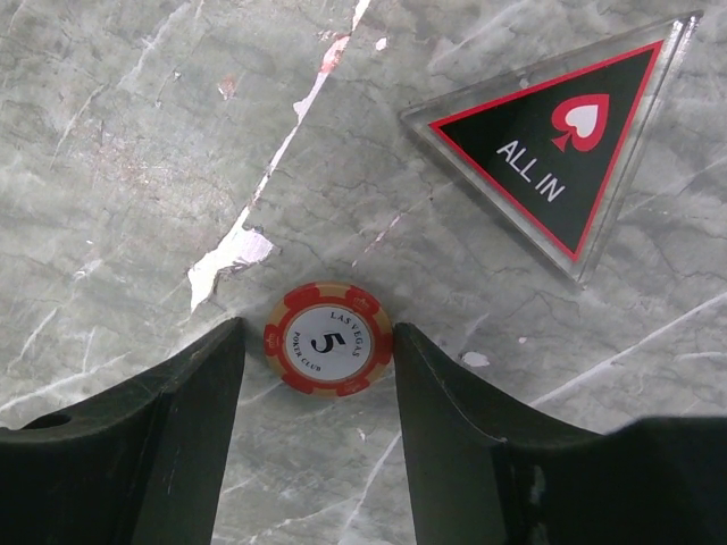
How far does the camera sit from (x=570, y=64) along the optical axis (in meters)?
0.12

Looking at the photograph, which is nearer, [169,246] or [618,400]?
[169,246]

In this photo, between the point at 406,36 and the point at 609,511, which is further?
the point at 406,36

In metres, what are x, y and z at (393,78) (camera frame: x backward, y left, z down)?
(-0.125, -0.007, -0.049)

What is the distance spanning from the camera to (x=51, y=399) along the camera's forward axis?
159 millimetres

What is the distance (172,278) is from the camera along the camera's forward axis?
5.65 inches

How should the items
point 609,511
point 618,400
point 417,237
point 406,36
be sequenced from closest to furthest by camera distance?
point 609,511
point 406,36
point 417,237
point 618,400

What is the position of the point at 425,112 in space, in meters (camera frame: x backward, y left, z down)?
(-0.127, -0.016, -0.041)

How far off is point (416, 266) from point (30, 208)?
0.11 metres

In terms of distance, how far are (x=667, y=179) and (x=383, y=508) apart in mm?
142

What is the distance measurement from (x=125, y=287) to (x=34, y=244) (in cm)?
2.8

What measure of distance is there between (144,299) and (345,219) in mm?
66

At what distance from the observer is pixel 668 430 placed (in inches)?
1.34

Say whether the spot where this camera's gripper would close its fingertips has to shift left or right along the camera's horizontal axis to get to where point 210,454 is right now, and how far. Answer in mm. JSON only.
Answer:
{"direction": "left", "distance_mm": 19}

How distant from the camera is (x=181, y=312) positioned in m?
0.15

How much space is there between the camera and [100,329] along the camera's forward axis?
0.15 meters

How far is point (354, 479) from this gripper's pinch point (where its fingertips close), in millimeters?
63

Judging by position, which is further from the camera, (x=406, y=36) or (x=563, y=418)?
(x=563, y=418)

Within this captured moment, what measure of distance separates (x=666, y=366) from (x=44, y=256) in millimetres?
195

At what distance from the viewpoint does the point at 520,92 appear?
0.12 m

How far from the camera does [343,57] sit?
0.402 feet

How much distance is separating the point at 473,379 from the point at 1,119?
13.5 cm

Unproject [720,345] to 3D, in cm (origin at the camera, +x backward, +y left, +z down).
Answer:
(-15.9, -11.2, 2.3)

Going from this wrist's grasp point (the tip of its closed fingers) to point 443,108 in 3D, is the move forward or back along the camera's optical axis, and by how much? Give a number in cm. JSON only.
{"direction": "back", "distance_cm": 2.3}

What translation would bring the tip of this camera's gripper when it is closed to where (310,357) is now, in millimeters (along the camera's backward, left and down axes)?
(-3, 2, 8)

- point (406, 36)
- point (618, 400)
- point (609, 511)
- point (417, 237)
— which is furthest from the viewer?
point (618, 400)

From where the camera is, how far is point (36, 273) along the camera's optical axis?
141 millimetres
